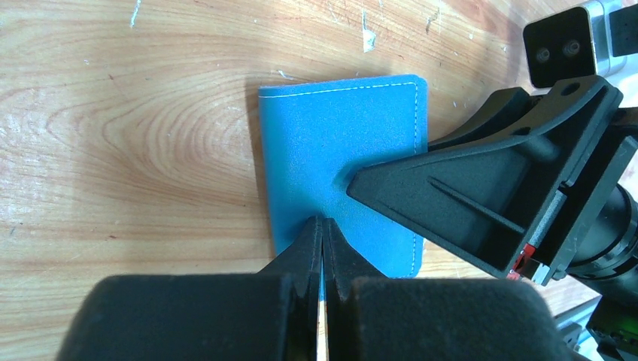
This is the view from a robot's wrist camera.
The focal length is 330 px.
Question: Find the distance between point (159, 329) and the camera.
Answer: approximately 0.031 metres

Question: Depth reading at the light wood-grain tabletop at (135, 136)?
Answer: approximately 0.109 metres

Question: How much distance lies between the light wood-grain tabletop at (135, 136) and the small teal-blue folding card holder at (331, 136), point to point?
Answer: approximately 0.072 metres

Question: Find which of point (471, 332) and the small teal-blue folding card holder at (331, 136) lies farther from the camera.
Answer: the small teal-blue folding card holder at (331, 136)

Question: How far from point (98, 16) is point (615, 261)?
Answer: approximately 0.253 metres

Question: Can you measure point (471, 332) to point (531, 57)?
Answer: approximately 0.234 metres

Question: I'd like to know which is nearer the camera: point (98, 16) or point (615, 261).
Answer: point (98, 16)

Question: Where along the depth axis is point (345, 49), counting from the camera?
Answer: approximately 0.147 metres

